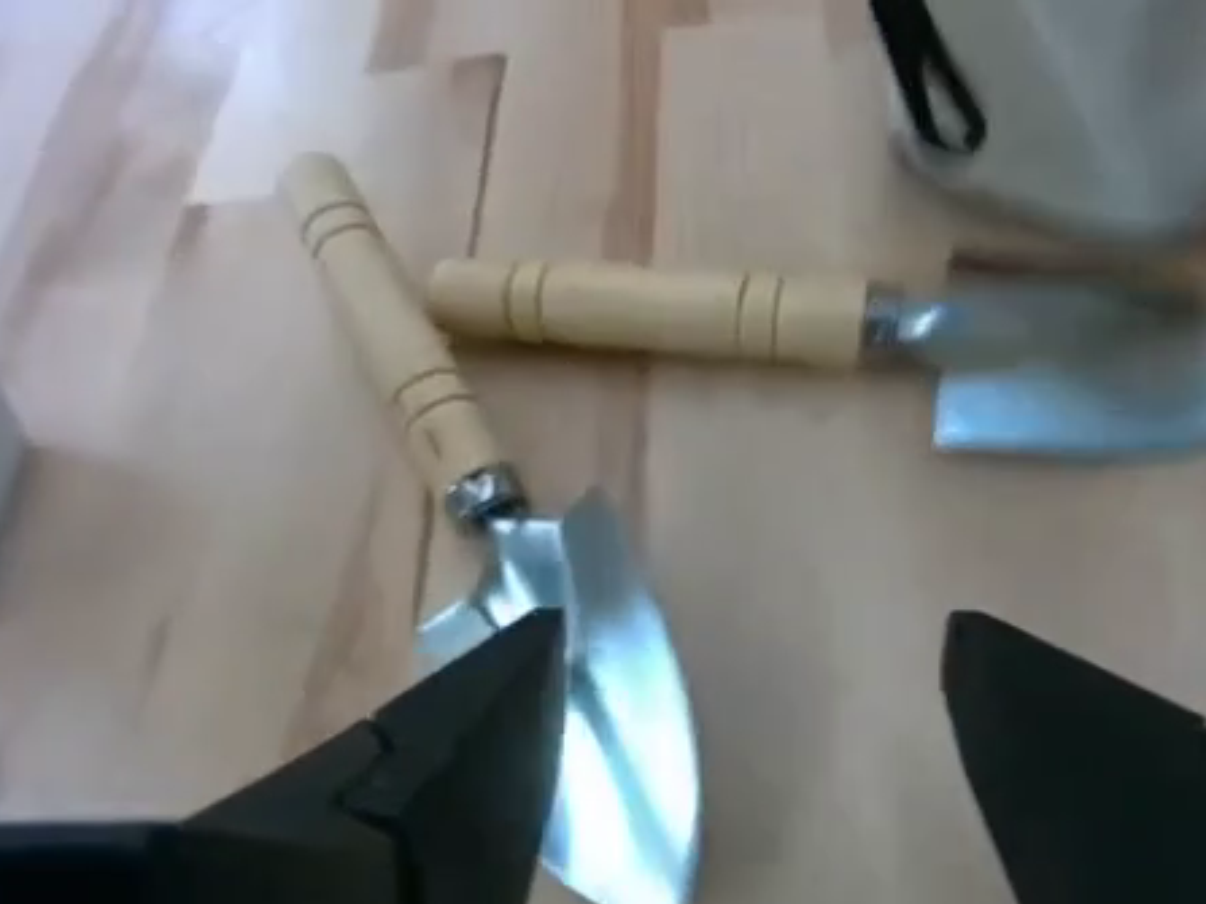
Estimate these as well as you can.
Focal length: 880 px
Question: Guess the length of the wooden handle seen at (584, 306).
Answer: 9 cm

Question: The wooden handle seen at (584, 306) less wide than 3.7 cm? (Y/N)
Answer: Y

